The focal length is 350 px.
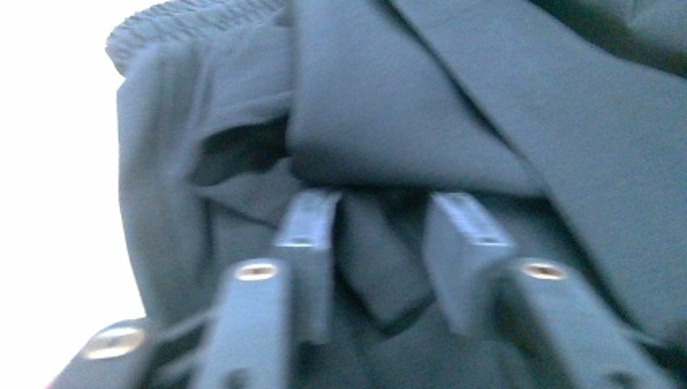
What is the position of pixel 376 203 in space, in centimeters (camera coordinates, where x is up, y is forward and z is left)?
(-0.2, 10.2, -1.0)

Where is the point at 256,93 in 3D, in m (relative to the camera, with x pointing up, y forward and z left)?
(0.031, 0.107, 0.026)

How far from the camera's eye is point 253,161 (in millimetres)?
108

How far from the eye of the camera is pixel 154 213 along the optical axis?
100 mm

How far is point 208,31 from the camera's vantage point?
0.126 m

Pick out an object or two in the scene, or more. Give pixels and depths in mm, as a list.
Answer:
- cloth (381, 260): 96 mm

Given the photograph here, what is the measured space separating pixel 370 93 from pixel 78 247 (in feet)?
0.409

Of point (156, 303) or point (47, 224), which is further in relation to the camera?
point (47, 224)

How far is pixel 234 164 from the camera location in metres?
0.106

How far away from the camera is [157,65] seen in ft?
0.354

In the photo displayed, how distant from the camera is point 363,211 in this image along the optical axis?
0.328 feet

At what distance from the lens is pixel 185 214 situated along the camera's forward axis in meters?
0.101

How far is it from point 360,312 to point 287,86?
0.228 ft

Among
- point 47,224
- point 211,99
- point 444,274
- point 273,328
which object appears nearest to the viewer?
point 273,328

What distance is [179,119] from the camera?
0.107 meters

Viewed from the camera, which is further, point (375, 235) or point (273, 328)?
point (375, 235)

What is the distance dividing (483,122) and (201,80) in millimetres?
89

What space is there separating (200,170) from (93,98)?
0.111 m
